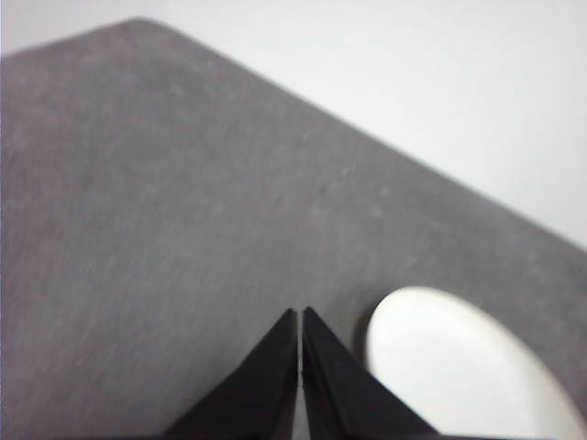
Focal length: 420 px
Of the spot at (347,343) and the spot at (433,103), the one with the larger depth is the spot at (433,103).
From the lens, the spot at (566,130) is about 70 cm away.
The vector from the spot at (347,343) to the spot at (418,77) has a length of 50 cm.
